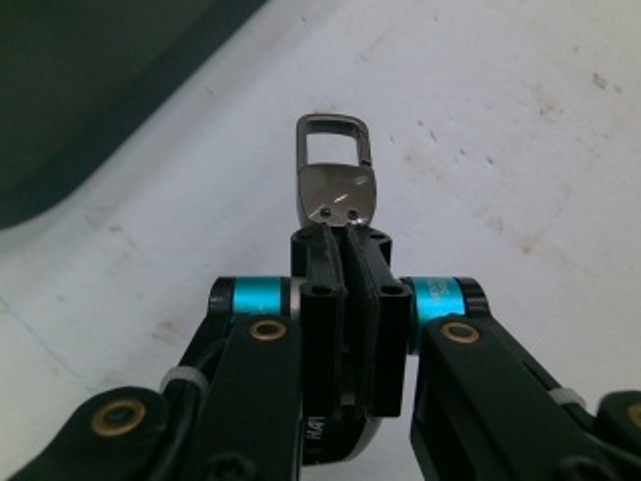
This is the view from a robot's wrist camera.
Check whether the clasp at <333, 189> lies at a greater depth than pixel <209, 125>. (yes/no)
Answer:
no
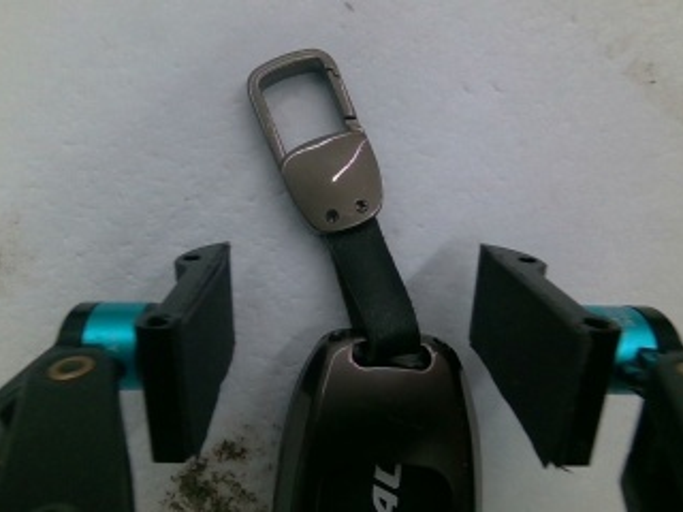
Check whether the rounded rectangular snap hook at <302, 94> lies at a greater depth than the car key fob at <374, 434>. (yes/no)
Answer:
yes
